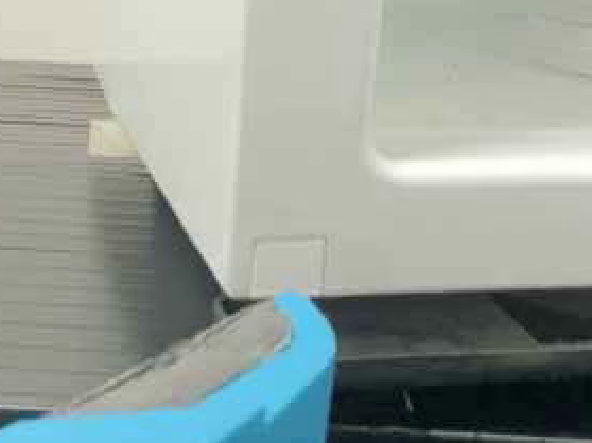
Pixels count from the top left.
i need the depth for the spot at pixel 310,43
223 millimetres
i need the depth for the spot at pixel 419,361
269 millimetres
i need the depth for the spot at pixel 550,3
532 millimetres
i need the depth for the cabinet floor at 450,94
341 millimetres
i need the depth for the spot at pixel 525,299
306 millimetres
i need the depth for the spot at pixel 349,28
224 millimetres
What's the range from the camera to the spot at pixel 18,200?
424 millimetres
